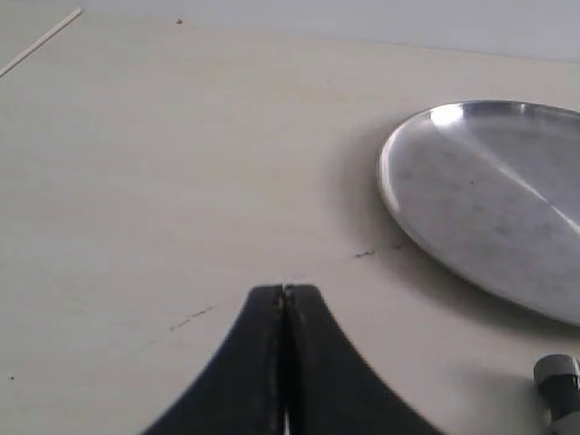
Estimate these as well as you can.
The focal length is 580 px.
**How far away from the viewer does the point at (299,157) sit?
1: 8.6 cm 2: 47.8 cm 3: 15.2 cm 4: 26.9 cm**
2

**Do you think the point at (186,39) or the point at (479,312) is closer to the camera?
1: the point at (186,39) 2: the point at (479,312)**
2

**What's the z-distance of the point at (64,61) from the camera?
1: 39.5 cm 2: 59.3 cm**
2

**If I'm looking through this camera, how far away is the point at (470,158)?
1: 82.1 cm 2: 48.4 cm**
2

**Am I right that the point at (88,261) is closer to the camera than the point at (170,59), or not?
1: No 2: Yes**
2

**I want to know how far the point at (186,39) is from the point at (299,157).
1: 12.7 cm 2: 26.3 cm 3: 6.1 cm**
2

